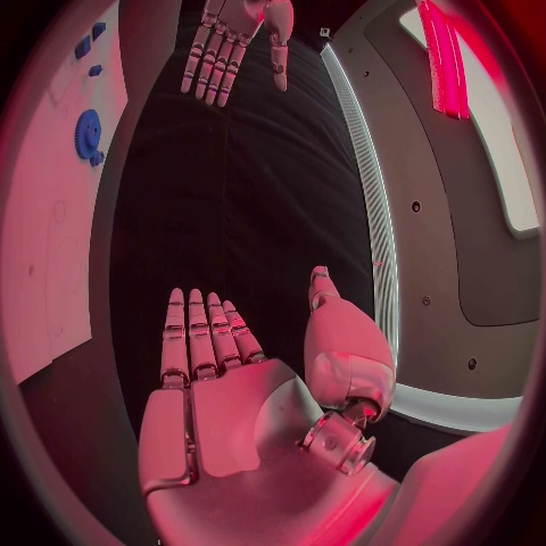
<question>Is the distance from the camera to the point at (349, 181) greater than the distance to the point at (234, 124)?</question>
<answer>Yes.</answer>
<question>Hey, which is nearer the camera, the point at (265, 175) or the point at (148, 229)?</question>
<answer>In this photo, of the point at (265, 175) and the point at (148, 229), the one closer to the camera is the point at (148, 229).</answer>
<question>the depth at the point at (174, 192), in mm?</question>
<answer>From the look of it, the point at (174, 192) is 589 mm from the camera.</answer>
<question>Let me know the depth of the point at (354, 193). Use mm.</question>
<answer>The depth at the point at (354, 193) is 1156 mm.</answer>
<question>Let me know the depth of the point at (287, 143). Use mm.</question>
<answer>The distance from the camera to the point at (287, 143) is 894 mm.</answer>
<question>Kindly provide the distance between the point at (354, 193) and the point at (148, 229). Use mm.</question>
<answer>In the real scene, the point at (354, 193) and the point at (148, 229) are separated by 1464 mm, point to point.</answer>
